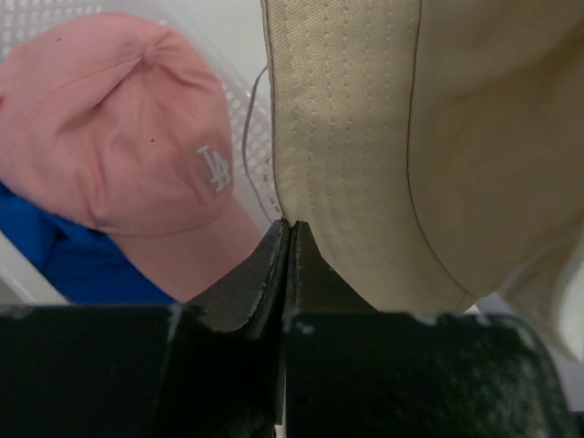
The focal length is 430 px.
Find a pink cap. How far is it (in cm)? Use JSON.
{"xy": [102, 124], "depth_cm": 29.9}
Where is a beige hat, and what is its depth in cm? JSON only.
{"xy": [466, 68], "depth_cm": 17.4}
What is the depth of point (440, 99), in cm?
18.2
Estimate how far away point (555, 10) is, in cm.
14.4
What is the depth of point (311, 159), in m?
0.170
